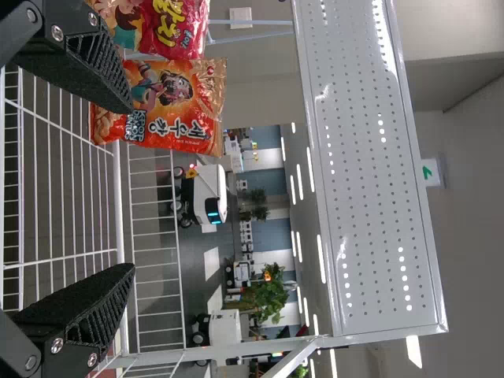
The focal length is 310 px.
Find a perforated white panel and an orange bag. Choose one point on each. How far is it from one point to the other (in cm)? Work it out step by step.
Perforated white panel: at (367, 182), depth ≈ 53.3 cm
Orange bag: at (177, 109), depth ≈ 48.6 cm
Difference across the image ≈ 33.4 cm
Depth difference = 53.3 - 48.6 = 4.7 cm
Straight-line distance = √(difference across the image² + depth difference²) = √(33.4² + 4.7²) = 33.7 cm
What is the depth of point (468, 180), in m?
2.129
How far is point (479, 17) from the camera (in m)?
1.618
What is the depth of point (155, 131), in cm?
48.7
